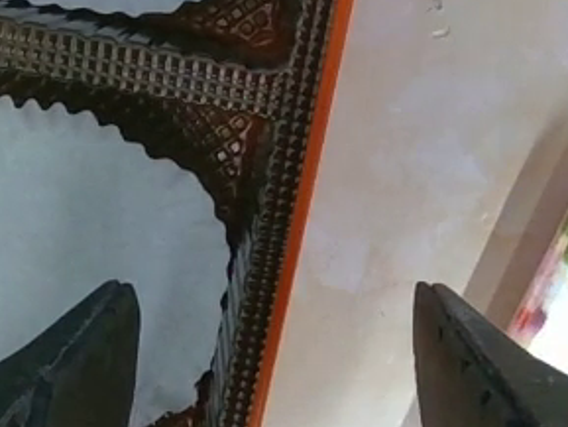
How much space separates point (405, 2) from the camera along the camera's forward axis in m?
0.199

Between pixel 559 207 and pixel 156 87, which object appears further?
pixel 559 207

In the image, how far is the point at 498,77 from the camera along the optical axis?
0.670 feet

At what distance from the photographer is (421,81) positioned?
20.4cm

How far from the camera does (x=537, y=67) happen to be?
0.669ft

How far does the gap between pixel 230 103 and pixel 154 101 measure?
0.137 ft

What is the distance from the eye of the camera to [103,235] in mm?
209

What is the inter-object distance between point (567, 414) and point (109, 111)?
0.462 feet

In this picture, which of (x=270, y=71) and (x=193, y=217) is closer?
(x=270, y=71)

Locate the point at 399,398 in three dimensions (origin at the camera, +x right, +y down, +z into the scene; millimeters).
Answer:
(30, 48, 224)

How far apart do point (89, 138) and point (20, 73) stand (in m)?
0.022

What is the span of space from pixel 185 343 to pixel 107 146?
0.053 metres

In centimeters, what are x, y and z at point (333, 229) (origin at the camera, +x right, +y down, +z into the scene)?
(1.2, 0.4, 21.2)

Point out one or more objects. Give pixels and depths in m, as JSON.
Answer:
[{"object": "box", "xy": [315, 113], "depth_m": 0.159}]

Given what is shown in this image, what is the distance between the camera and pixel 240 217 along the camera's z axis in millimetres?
208

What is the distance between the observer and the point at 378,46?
20.1 centimetres

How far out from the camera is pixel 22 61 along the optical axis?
16.2cm
